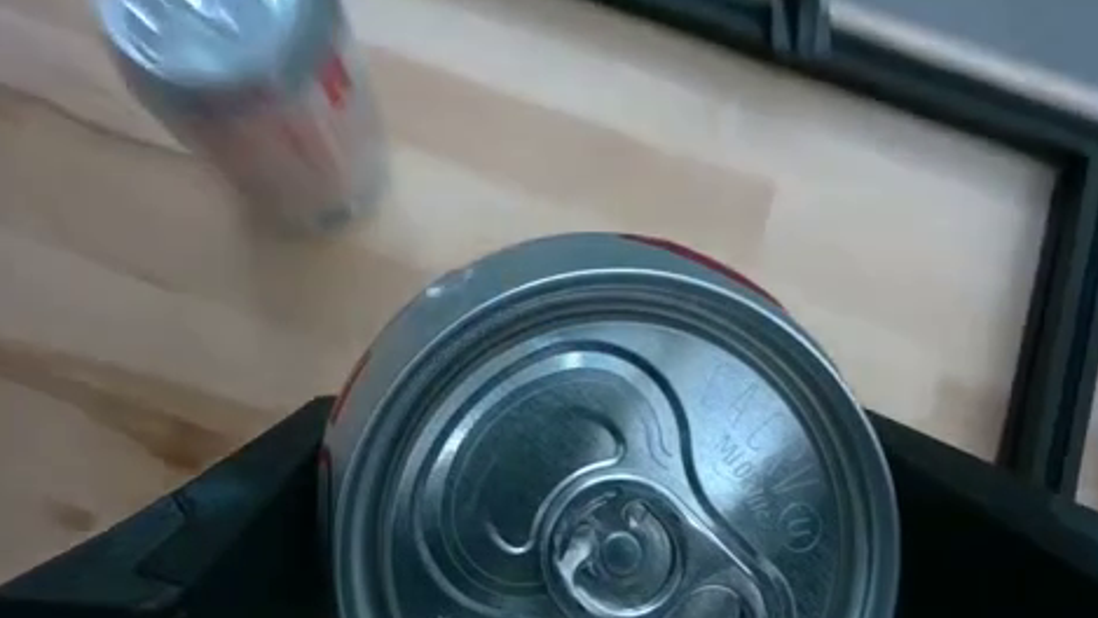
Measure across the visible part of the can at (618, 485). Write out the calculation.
Real span ≈ 5.9 cm
Opposite edges: (328, 485), (890, 485)
Apparent span = 890 - 328 = 562 px
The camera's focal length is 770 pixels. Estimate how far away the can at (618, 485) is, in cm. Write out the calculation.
Depth = focal length × real span / apparent span = 770 × 5.9 / 562 = 8.1 cm
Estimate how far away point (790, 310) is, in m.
0.313
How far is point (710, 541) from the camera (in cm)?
7.7
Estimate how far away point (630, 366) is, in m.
0.078
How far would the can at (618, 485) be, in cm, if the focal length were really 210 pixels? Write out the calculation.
Depth = focal length × real span / apparent span = 210 × 5.9 / 562 = 2.2 cm
